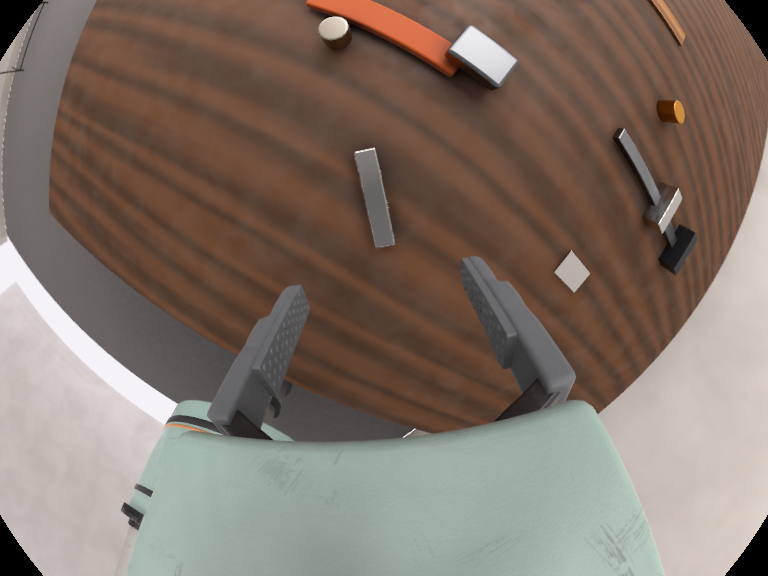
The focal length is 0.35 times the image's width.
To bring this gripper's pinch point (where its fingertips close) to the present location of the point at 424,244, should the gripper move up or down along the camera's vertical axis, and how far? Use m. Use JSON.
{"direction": "up", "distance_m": 0.044}

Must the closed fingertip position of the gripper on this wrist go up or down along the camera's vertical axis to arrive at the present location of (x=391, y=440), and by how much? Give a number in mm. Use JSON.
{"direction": "down", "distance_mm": 27}

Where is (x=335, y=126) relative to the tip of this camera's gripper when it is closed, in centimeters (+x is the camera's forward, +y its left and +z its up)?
(8.2, 4.4, 14.9)

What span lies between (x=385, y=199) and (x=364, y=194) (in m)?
0.020

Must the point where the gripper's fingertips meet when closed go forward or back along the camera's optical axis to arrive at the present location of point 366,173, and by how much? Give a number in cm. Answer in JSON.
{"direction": "forward", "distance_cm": 9.1}

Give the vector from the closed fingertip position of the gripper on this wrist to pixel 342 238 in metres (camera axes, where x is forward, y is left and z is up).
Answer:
(0.138, 0.042, 0.050)

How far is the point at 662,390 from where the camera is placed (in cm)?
52.5

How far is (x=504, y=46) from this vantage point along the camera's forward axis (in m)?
0.168

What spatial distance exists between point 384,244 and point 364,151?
0.091 metres

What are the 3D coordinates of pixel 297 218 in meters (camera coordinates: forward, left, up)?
(0.262, 0.089, 0.072)

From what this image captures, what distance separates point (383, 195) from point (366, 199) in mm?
16

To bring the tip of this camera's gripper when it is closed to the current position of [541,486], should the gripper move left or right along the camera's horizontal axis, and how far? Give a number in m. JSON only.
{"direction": "right", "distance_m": 0.023}

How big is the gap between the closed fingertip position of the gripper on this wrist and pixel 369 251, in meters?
0.151

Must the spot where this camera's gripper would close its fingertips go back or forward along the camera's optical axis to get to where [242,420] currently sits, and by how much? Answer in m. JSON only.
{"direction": "back", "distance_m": 0.070}

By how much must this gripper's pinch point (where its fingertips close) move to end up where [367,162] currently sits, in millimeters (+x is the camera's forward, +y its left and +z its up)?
(86, 14, 110)

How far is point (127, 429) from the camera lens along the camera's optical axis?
1691mm

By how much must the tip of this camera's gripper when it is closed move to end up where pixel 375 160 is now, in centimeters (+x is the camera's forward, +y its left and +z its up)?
(8.5, 0.6, 11.1)

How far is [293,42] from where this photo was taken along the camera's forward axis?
0.170 m

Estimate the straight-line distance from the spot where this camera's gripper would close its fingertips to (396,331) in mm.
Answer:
206

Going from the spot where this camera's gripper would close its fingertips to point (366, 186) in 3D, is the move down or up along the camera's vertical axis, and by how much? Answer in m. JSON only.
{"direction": "up", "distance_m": 0.090}
